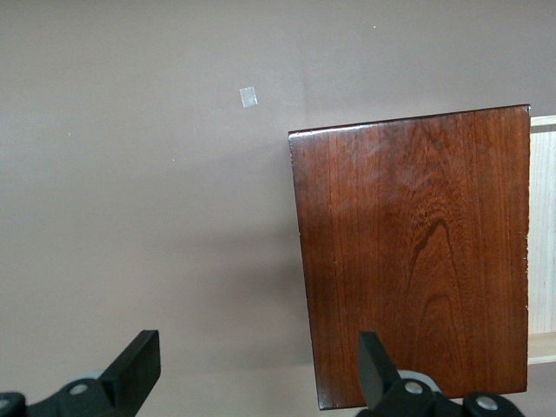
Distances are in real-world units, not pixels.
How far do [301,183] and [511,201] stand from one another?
0.760 feet

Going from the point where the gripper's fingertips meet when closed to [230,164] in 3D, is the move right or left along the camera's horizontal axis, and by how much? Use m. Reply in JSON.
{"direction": "left", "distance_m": 0.076}

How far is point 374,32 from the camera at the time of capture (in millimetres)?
538

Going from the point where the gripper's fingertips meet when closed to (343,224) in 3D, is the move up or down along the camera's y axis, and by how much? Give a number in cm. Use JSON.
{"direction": "up", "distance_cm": 4.8}

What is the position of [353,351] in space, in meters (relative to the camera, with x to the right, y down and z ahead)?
(0.087, 0.168, 0.405)

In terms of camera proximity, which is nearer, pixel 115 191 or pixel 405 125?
pixel 405 125

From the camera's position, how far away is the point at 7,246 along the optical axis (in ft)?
2.025

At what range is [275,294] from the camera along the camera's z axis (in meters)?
0.618

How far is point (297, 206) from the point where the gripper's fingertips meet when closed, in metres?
0.224

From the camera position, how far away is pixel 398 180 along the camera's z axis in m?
0.369

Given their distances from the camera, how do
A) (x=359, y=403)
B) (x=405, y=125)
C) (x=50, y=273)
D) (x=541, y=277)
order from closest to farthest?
1. (x=405, y=125)
2. (x=359, y=403)
3. (x=541, y=277)
4. (x=50, y=273)

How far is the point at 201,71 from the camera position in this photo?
21.86 inches

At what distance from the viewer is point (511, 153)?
1.183 feet

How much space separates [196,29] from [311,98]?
218 mm

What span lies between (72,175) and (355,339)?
542mm

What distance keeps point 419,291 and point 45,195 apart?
2.071 ft

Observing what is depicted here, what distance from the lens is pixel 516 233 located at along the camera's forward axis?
0.373m

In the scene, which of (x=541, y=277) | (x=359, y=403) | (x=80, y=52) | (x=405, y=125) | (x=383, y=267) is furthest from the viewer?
(x=80, y=52)

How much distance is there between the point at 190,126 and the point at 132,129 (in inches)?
3.99

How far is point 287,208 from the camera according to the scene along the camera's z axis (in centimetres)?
59.1

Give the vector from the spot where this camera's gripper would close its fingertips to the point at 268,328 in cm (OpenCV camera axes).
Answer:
(-1.4, 15.6, 46.6)

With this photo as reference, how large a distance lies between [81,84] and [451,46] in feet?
2.017

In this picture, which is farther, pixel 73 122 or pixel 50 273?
pixel 50 273

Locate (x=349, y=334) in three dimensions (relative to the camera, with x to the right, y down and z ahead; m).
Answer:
(0.082, 0.145, 0.401)

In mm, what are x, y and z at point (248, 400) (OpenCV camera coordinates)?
(-63, 371, 659)

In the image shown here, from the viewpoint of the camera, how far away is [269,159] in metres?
0.577

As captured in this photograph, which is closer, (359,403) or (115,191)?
(359,403)
